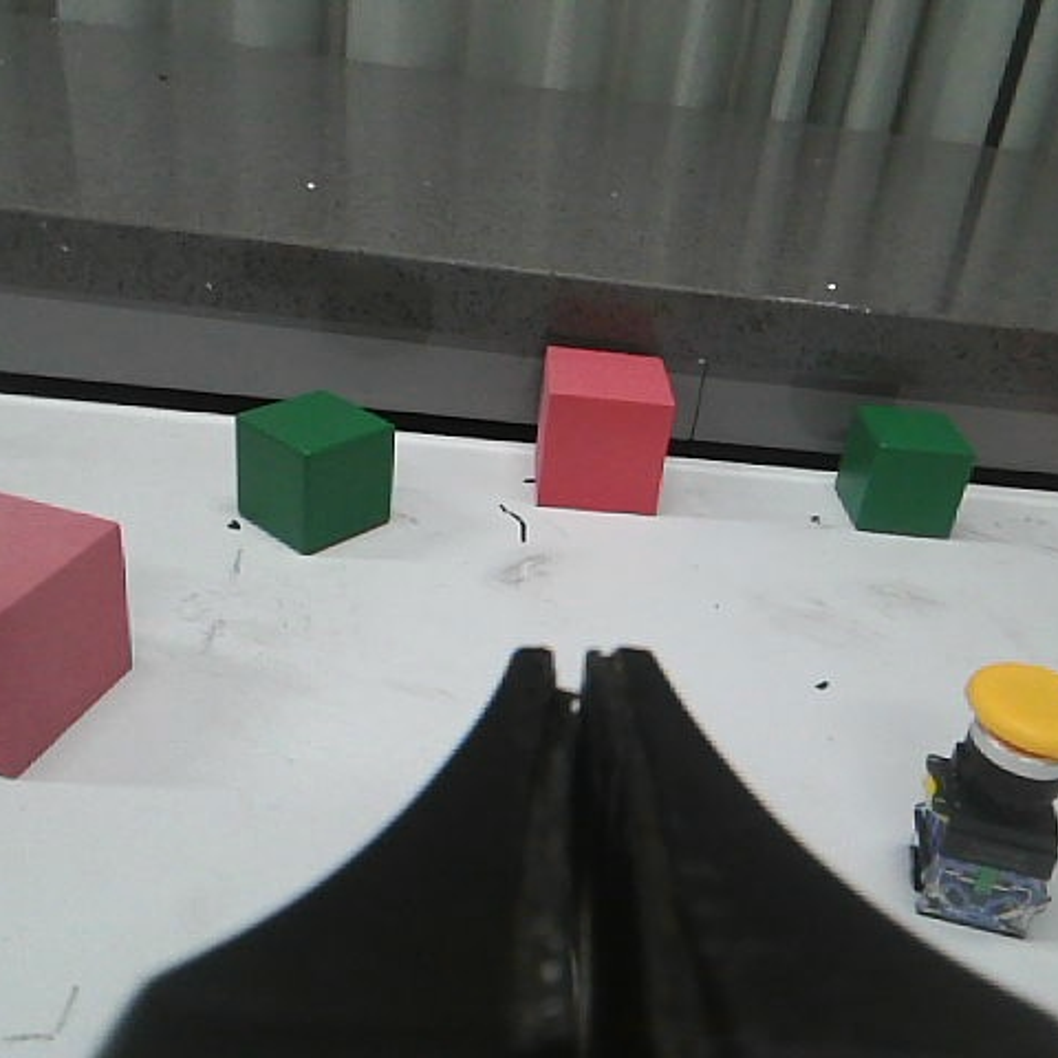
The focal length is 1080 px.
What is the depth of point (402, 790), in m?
0.35
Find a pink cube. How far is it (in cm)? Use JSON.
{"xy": [7, 594], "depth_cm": 31.5}
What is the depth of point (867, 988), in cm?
6.0
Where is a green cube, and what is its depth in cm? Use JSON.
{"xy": [311, 452], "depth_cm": 43.8}
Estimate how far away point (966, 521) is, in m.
0.57
